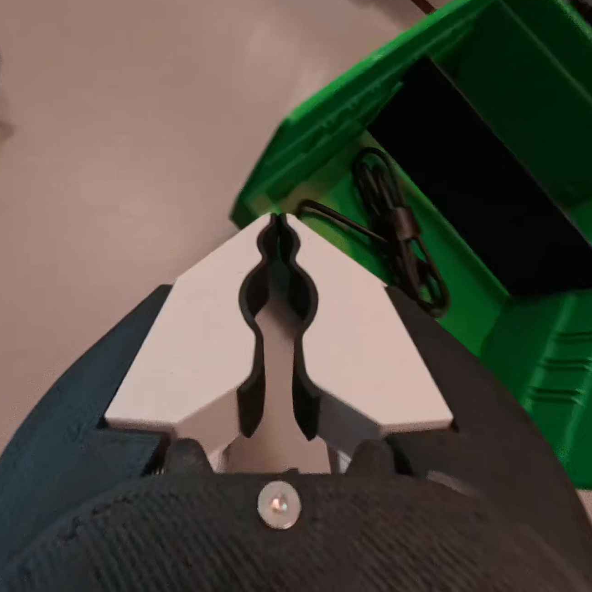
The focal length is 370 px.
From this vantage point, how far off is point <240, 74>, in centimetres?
26.1

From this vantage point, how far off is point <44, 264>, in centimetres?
19.0

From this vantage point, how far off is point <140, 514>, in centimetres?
5.2

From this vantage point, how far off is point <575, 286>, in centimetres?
26.9

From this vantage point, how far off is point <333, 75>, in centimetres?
29.6

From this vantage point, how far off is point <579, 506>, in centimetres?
6.0

